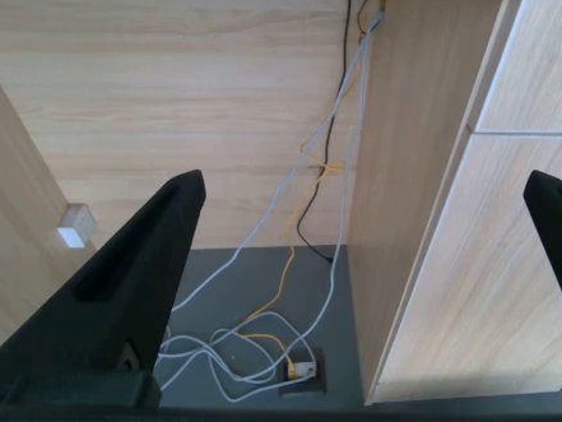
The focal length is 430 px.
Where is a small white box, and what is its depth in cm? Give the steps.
Location: (75, 228)
Edges: (67, 244), (87, 205)
Size in the image = √((87 − 67)² + (244 − 205)²) = 44 px
Actual size ≈ 10.5 cm
Depth = focal length × actual size / size in the image = 430 × 10.5 / 44 = 102.6 cm
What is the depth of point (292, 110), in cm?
93.9
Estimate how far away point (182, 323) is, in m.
1.112
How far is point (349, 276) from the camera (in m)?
1.209
